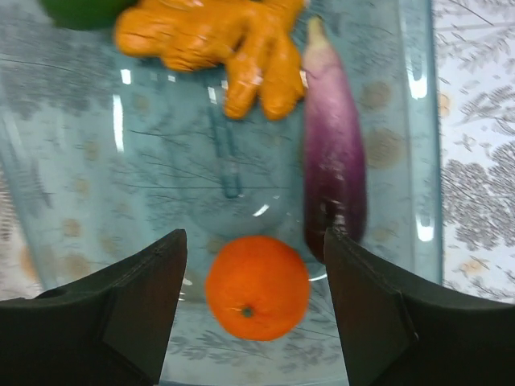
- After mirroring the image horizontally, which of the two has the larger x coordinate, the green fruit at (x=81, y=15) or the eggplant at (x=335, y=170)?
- The green fruit.
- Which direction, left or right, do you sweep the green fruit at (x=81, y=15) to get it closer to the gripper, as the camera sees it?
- Right.
